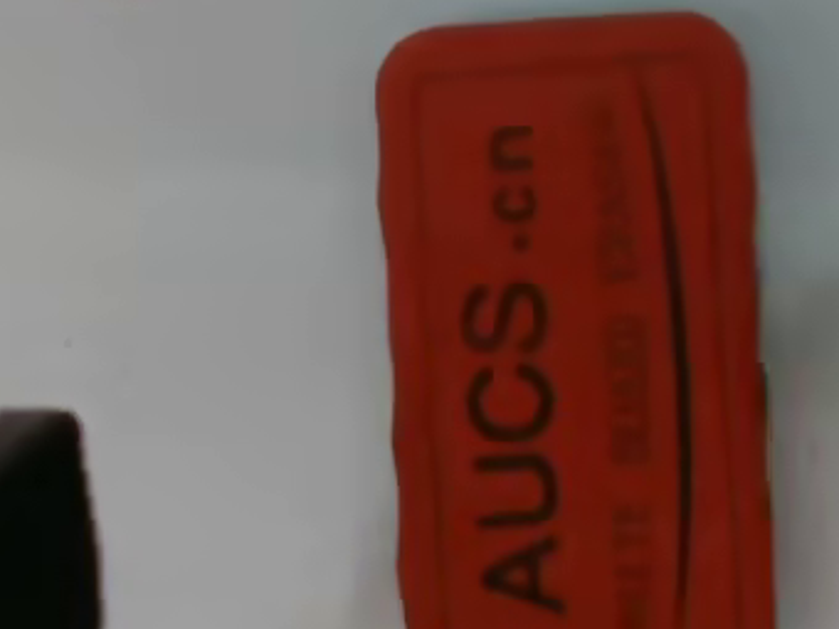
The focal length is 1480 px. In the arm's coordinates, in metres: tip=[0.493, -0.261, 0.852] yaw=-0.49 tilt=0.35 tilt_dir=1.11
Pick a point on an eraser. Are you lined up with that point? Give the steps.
Eraser: at (566, 159)
Spot straight below the gripper: (646, 267)
Error right in the image ≈ -0.012 m
Error up in the image ≈ 0.016 m
Image right, in the arm's axes = (cos(yaw), sin(yaw)) = (cos(-0.49), sin(-0.49)) = (0.882, -0.471)
Image up, in the arm's axes = (-sin(yaw), cos(yaw)) = (0.471, 0.882)
Move = error right * image right + error up * image up = -0.012 * (0.882, -0.471) + 0.016 * (0.471, 0.882) = (-0.003, 0.020) m
New position = tip + move = (0.493, -0.261) + (-0.003, 0.020) = (0.490, -0.241) m
Length of the move = sqrt((-0.003)^2 + 0.020^2) = 0.02022 m
Lined up (within 0.02 m)? 0.02022 >= 0.02, so no
